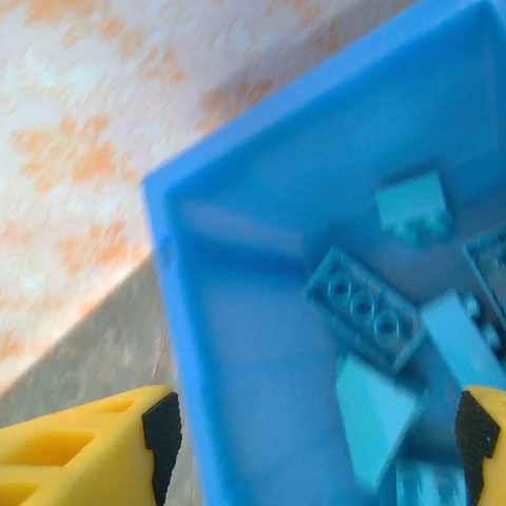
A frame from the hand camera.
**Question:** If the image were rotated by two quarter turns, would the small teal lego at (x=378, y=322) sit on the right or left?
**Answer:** Left

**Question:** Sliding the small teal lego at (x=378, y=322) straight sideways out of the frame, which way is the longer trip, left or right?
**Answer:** Left

